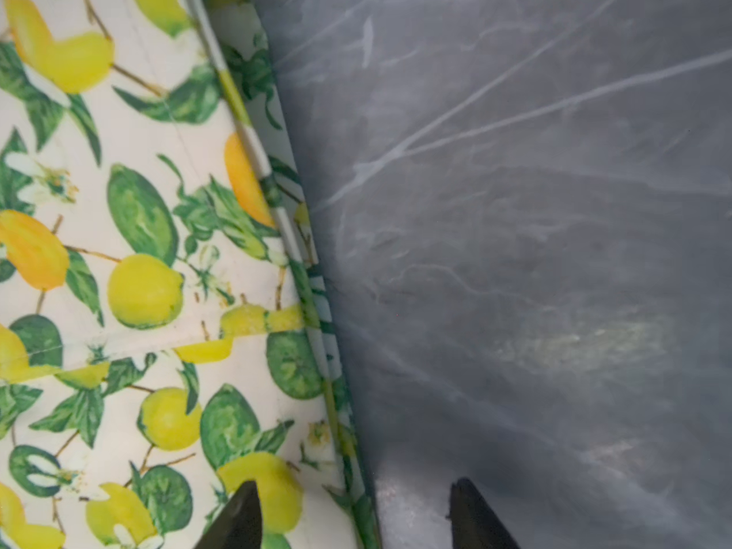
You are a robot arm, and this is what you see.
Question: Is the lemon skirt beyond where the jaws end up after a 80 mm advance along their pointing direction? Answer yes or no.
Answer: No

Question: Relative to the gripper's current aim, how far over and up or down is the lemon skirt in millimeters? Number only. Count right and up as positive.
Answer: [-82, 15]

